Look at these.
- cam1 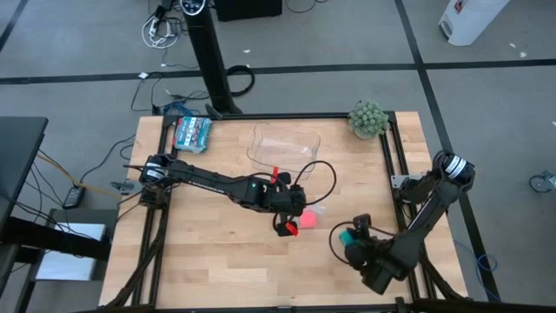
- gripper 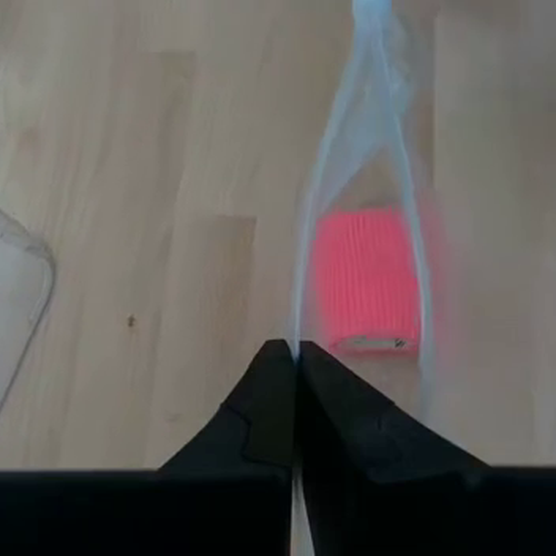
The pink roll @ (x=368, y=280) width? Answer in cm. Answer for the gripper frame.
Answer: 4.9 cm.
